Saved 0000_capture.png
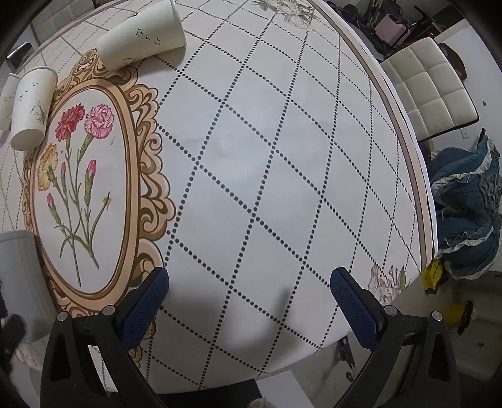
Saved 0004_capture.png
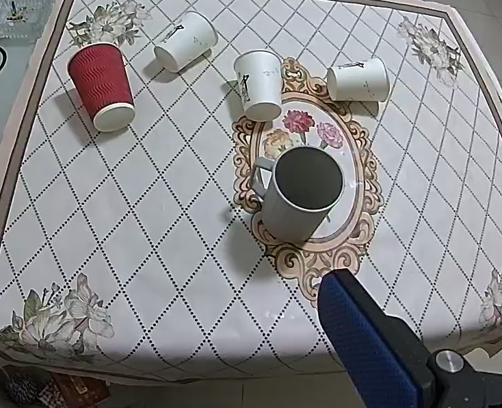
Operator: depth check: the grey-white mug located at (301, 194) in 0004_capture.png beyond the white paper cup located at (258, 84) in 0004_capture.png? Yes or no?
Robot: No.
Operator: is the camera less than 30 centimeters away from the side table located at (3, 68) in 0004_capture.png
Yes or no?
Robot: No.
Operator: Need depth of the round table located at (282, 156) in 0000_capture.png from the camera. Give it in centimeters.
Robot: 17.0 centimeters.
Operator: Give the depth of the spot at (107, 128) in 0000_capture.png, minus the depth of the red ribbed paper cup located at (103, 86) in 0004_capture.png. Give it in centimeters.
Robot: -40.1 centimeters.
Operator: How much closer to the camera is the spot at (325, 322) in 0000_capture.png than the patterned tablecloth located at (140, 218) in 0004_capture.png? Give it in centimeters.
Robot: 36.0 centimeters.
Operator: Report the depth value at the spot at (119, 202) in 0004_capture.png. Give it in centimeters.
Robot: 53.7 centimeters.
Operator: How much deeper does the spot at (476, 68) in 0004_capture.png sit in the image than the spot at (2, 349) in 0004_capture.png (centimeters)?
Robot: 33.4 centimeters.
